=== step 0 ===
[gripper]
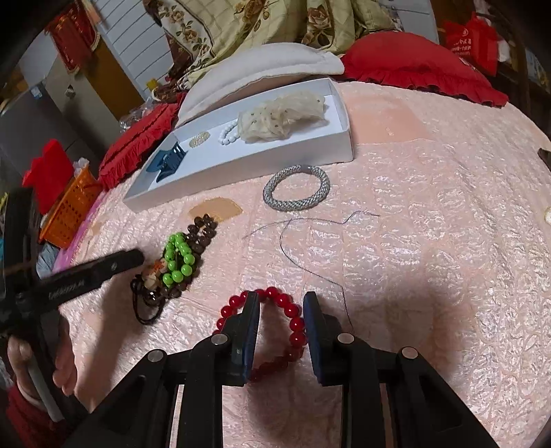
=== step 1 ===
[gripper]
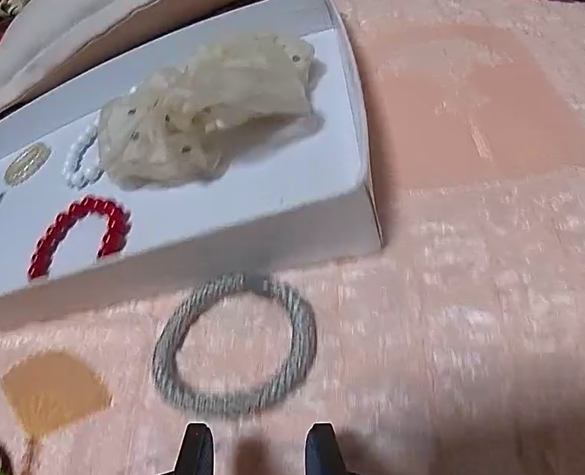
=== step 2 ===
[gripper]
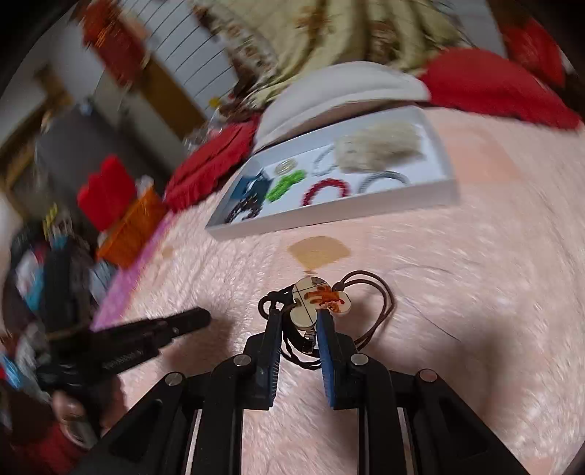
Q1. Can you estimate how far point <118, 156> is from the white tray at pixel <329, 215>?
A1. 162.5 cm

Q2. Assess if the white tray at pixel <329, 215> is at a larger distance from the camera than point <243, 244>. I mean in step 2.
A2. Nope

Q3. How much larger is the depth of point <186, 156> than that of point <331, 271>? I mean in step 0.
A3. 19.6 cm

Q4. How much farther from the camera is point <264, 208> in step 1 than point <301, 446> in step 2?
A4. 8.3 cm

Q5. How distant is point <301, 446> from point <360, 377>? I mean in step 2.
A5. 10.5 cm

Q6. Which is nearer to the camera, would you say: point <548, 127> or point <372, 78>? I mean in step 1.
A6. Point <548, 127>

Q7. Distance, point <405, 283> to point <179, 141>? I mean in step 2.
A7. 176.6 cm

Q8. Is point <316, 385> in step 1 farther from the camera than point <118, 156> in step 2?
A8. Nope

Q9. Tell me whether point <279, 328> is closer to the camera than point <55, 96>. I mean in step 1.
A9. Yep

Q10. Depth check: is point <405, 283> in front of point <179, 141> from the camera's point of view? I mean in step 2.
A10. Yep

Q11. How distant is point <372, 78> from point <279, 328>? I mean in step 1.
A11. 15.4 cm

